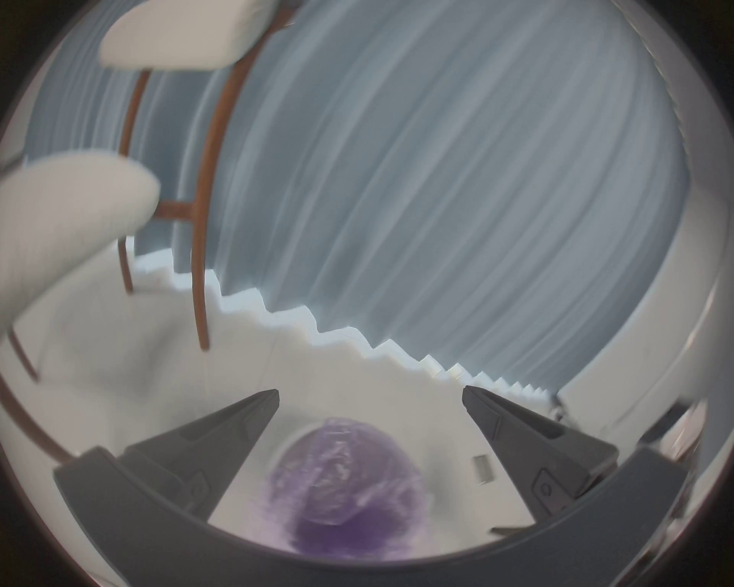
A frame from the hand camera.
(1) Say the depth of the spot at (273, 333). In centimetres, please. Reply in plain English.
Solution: The spot at (273, 333) sits 62.5 cm from the camera.
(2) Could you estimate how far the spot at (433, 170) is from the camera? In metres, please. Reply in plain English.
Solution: The distance between the lens and the spot at (433, 170) is 0.413 m.
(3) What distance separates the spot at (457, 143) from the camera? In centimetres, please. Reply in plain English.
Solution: The z-distance from the camera to the spot at (457, 143) is 43.4 cm.
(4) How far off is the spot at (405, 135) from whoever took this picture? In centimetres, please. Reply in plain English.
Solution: The estimated depth of the spot at (405, 135) from the camera is 44.0 cm.
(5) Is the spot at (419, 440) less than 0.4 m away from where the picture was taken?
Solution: No
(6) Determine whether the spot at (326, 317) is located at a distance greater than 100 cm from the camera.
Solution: No
